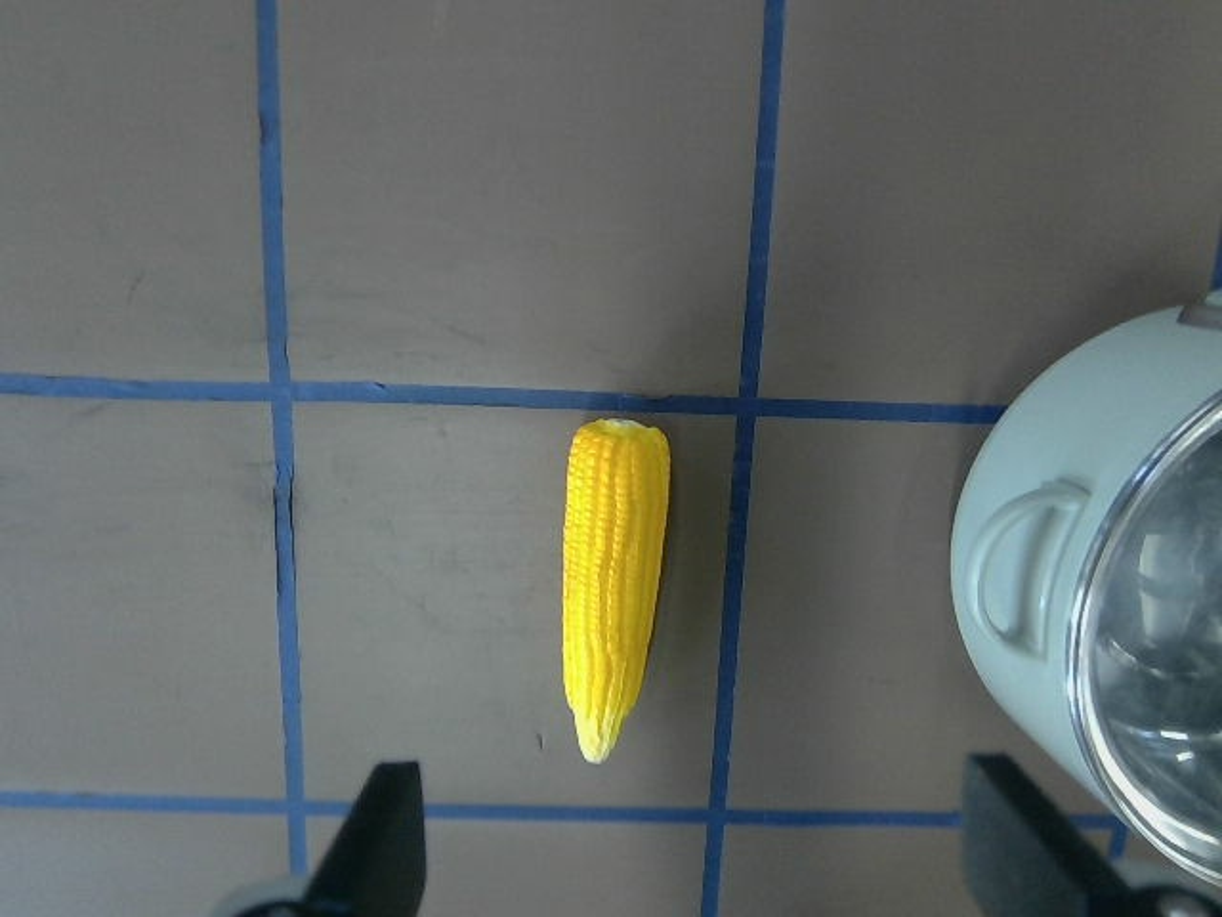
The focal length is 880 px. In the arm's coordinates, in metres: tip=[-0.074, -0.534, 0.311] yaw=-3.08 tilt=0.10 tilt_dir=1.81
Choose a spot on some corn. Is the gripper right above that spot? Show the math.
Corn: pixel (617, 457)
Where the gripper would land: (632, 469)
Error right in the picture ≈ -0.007 m
Error up in the picture ≈ 0.005 m
Picture right, in the arm's axes = (cos(yaw), sin(yaw)) = (cos(-3.08), sin(-3.08)) = (-0.998, -0.062)
Picture up, in the arm's axes = (-sin(yaw), cos(yaw)) = (0.062, -0.998)
Move = error right × picture right + error up × picture up = -0.007 × (-0.998, -0.062) + 0.005 × (0.062, -0.998) = (0.007, -0.005) m
New position = tip + move = (-0.074, -0.534) + (0.007, -0.005) = (-0.067, -0.539) m
Length of the move = √(0.007² + (-0.005)²) = 0.009 m
Lined up (within 0.02 m)? 0.009 < 0.02, so yes
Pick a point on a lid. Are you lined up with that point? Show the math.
Lid: pixel (1148, 639)
Where the gripper would land: (632, 469)
Error right in the picture ≈ 0.256 m
Error up in the picture ≈ -0.089 m
Picture right, in the arm's axes = (cos(yaw), sin(yaw)) = (cos(-3.08), sin(-3.08)) = (-0.998, -0.062)
Picture up, in the arm's axes = (-sin(yaw), cos(yaw)) = (0.062, -0.998)
Move = error right × picture right + error up × picture up = 0.256 × (-0.998, -0.062) + (-0.089) × (0.062, -0.998) = (-0.261, 0.073) m
New position = tip + move = (-0.074, -0.534) + (-0.261, 0.073) = (-0.335, -0.461) m
Length of the move = √((-0.261)² + 0.073²) = 0.271 m
Lined up (within 0.02 m)? 0.271 ≥ 0.02, so no
